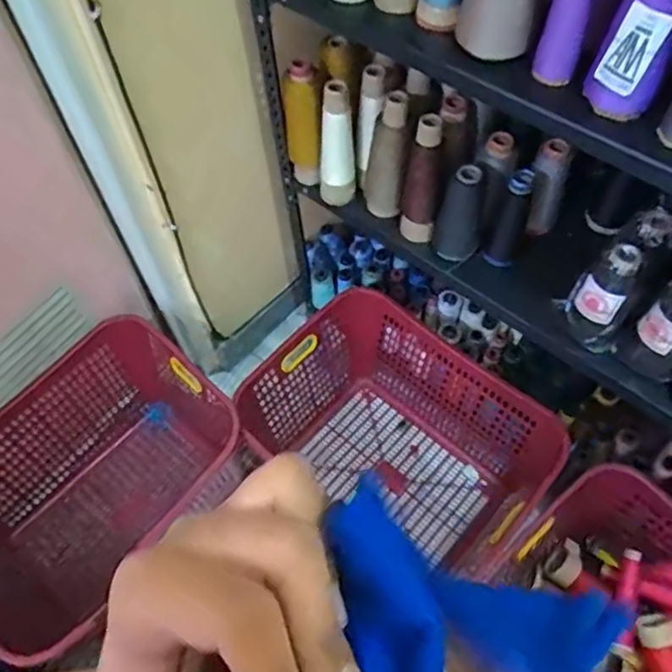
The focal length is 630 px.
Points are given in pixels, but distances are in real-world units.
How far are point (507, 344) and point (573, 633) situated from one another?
1.102 meters

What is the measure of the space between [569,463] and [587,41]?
735 millimetres

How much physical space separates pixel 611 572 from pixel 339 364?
660 millimetres

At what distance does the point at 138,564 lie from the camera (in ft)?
0.601

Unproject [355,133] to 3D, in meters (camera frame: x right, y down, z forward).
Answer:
(0.032, -0.345, 1.075)

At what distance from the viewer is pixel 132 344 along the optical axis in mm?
1330

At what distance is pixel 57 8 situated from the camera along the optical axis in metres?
0.812

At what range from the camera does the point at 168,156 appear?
1098 mm

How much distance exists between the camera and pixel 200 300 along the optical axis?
135.3 cm

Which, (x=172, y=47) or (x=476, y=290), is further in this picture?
(x=476, y=290)

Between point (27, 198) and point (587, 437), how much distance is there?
1122mm

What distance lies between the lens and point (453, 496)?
4.469ft

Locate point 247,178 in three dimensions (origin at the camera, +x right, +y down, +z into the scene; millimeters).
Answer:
(-176, -314, 1254)

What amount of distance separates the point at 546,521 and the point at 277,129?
0.826m

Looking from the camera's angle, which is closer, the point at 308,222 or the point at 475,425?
the point at 475,425

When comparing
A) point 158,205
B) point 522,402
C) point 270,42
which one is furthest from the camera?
point 522,402

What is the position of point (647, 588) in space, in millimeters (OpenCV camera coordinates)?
(538, 436, 1089)

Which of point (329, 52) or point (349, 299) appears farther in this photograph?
point (349, 299)

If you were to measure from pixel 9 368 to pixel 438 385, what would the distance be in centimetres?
86.8

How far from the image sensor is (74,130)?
979 millimetres

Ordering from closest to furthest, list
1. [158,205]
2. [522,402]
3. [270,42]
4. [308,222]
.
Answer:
[270,42] < [158,205] < [522,402] < [308,222]

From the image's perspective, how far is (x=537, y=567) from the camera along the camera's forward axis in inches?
46.04

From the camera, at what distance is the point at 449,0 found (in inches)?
30.33
